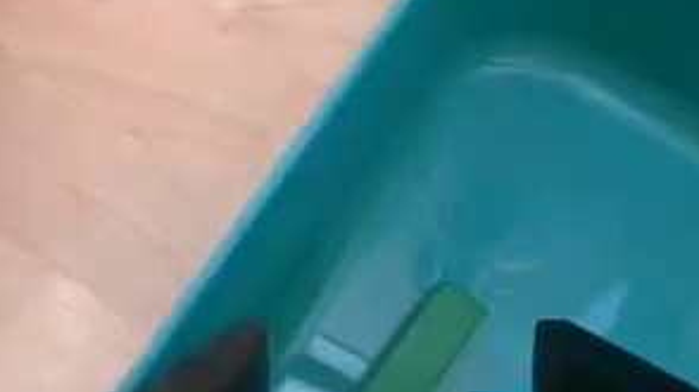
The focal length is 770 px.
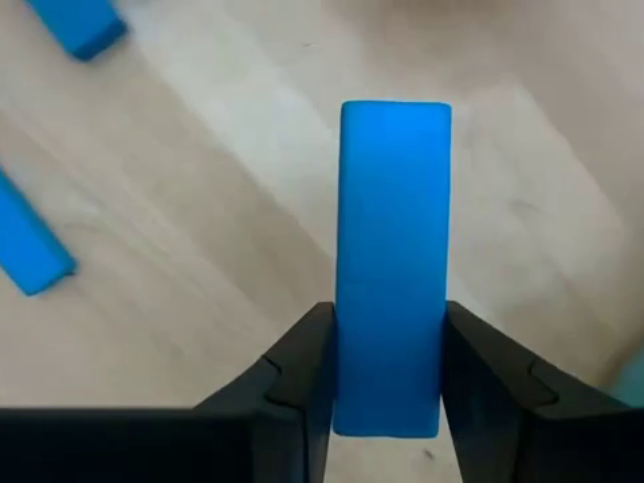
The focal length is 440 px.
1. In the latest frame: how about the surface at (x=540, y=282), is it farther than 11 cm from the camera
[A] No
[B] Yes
[B] Yes
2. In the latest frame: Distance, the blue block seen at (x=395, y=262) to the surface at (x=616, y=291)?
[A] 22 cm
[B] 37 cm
[A] 22 cm
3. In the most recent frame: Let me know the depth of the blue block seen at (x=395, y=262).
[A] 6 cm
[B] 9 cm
[B] 9 cm
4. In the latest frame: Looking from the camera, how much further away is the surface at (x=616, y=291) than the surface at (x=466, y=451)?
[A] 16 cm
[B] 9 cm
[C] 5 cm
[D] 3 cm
[A] 16 cm
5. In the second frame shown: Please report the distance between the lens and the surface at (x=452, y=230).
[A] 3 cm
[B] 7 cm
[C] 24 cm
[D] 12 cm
[C] 24 cm
